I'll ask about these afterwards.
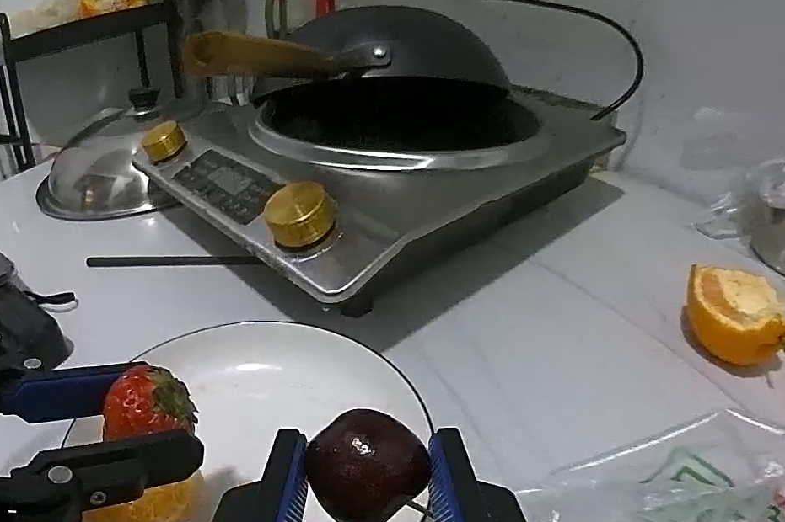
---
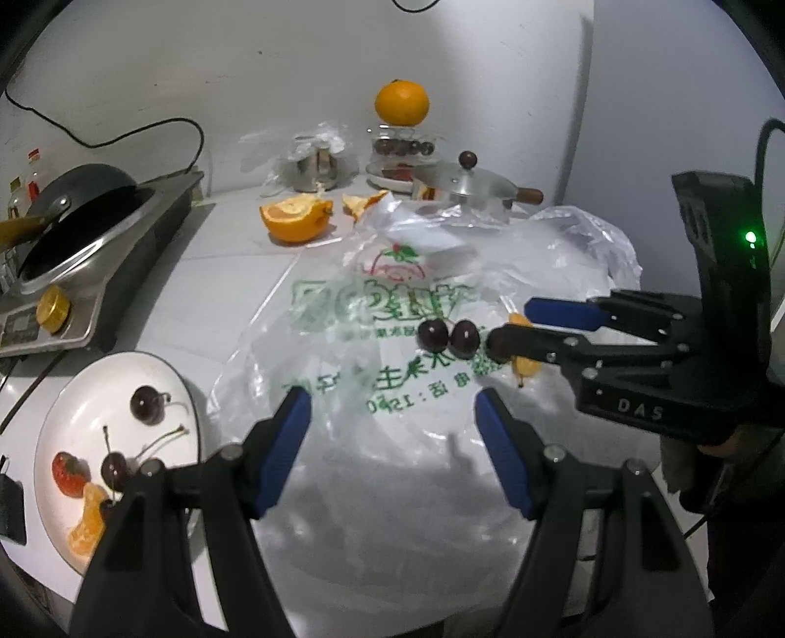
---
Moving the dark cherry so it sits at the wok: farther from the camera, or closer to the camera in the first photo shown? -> farther
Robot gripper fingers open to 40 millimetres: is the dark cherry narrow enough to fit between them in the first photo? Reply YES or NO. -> YES
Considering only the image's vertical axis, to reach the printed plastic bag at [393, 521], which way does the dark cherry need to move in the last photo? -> down
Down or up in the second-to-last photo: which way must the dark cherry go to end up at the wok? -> up
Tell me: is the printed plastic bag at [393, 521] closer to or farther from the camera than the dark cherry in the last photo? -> closer
